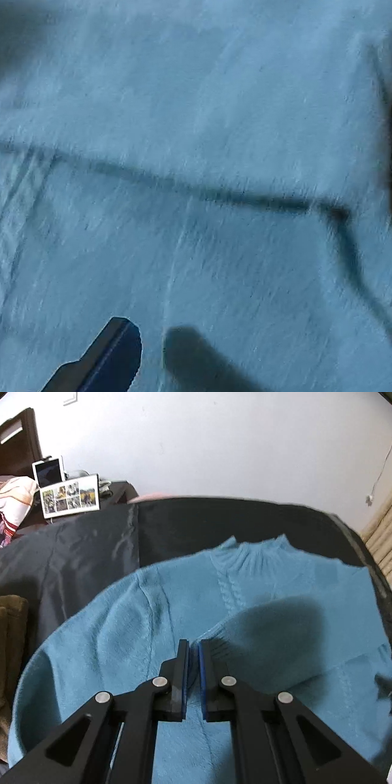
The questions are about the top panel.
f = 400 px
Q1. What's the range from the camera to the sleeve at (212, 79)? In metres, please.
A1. 0.184

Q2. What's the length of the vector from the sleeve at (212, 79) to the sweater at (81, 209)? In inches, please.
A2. 3.3

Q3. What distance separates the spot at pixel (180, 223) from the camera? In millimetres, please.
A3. 152

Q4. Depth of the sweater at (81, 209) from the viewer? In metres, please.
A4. 0.159

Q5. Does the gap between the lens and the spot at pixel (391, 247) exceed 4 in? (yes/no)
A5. Yes.

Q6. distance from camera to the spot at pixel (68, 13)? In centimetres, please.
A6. 22.2

